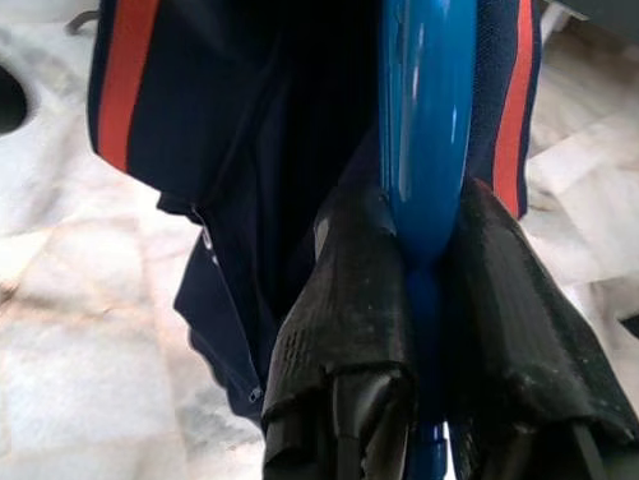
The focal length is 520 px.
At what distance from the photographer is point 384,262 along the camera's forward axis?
64 millimetres

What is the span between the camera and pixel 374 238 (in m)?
0.067

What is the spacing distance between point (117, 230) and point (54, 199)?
5.46 inches

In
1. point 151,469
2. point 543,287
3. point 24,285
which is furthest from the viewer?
point 24,285

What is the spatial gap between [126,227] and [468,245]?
98.6 centimetres

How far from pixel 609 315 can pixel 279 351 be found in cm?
116.8

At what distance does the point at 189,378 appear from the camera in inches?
32.79

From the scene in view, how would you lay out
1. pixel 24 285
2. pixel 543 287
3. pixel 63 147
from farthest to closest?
pixel 63 147
pixel 24 285
pixel 543 287

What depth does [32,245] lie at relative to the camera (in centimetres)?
92.5

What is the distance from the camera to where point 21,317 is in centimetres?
84.8

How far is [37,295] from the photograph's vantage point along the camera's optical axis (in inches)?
34.40

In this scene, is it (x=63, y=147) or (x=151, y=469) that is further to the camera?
(x=63, y=147)

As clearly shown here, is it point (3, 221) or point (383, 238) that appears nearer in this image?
point (383, 238)

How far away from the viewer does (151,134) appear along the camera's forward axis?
181mm

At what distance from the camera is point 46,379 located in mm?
796

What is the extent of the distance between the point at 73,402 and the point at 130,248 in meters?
0.286

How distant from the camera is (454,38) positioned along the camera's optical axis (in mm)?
61

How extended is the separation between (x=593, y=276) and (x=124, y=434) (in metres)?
0.980

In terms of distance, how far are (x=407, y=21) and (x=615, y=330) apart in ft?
3.804

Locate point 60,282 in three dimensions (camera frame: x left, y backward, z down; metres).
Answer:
(0.440, -0.893, 0.072)

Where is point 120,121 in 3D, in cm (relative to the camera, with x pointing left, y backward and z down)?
(7.2, -18.9, -4.3)

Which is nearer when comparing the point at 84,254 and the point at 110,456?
the point at 110,456

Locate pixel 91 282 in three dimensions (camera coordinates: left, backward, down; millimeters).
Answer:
(393, -903, 73)
